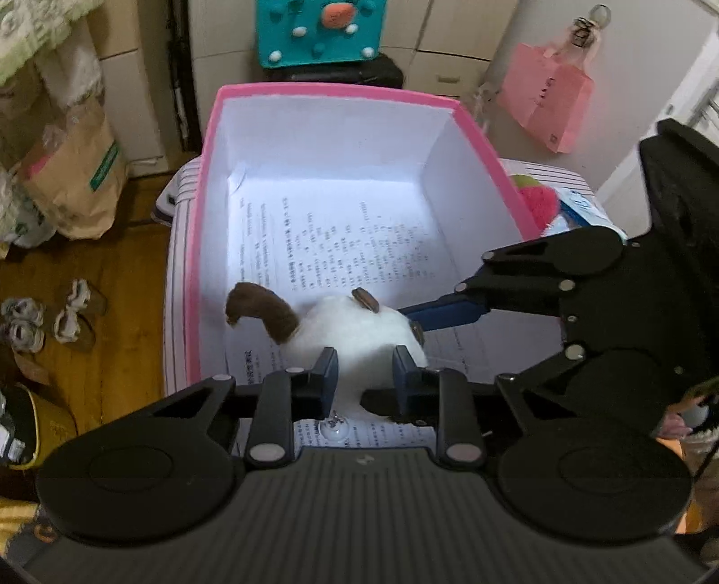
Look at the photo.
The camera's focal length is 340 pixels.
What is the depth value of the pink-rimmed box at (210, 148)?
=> 0.188 metres.
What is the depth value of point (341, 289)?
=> 0.274 metres.
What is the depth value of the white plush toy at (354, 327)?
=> 0.174 metres.
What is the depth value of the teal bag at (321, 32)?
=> 0.616 metres.
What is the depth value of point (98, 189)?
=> 0.690 metres.
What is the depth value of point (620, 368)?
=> 0.094 metres.
